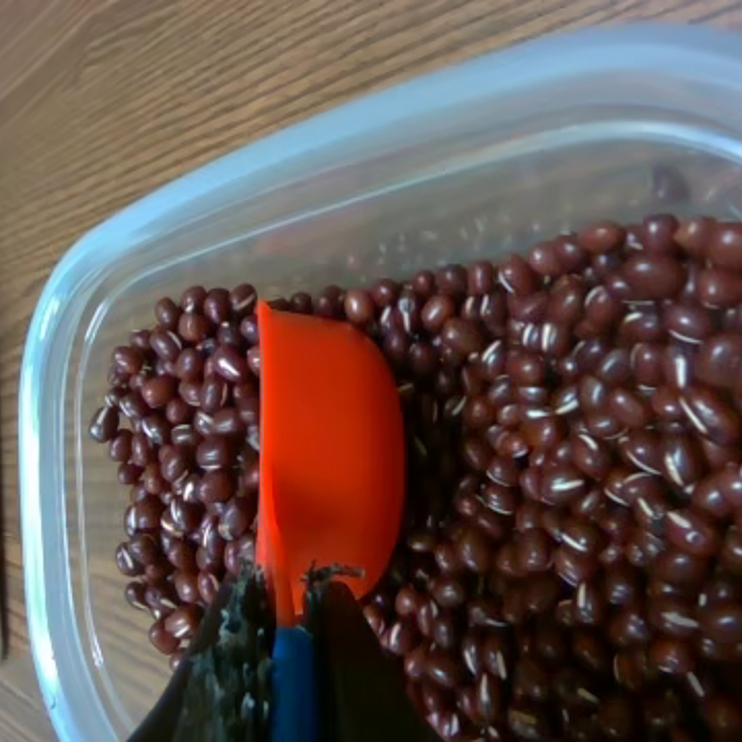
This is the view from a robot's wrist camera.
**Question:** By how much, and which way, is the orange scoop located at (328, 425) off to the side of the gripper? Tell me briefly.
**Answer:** From here, 0.004 m right.

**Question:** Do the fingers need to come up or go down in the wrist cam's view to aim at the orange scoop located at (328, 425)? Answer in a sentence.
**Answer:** Shift up, then it points at the orange scoop located at (328, 425).

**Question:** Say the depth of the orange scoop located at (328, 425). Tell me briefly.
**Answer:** Estimated at 0.116 m.

